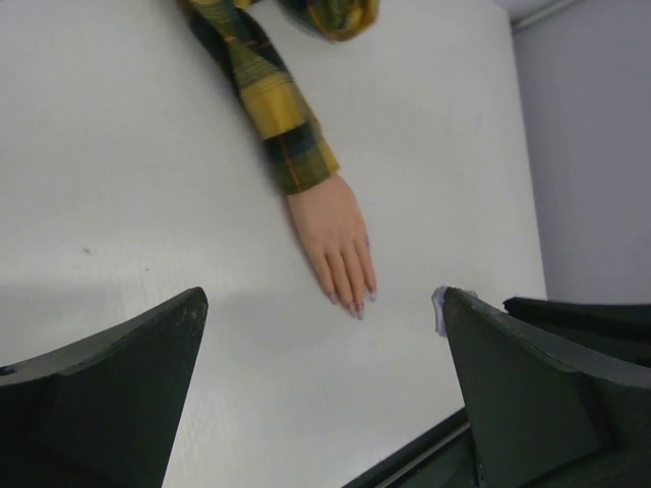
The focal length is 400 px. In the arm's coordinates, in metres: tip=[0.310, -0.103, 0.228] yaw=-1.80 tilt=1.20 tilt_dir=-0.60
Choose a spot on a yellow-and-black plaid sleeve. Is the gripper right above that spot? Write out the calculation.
Yellow-and-black plaid sleeve: at (301, 158)
Where the gripper would land: (140, 307)
Error right in the picture ≈ 0.116 m
Error up in the picture ≈ 0.137 m
Picture right, in the arm's axes = (cos(yaw), sin(yaw)) = (cos(-1.80), sin(-1.80)) = (-0.227, -0.974)
Picture up, in the arm's axes = (-sin(yaw), cos(yaw)) = (0.974, -0.227)
Move = error right × picture right + error up × picture up = 0.116 × (-0.227, -0.974) + 0.137 × (0.974, -0.227) = (0.107, -0.144) m
Target = tip + move = (0.310, -0.103) + (0.107, -0.144) = (0.417, -0.247) m
Length of the move = √(0.107² + (-0.144)²) = 0.179 m
Lined up (within 0.02 m)? 0.179 ≥ 0.02, so no
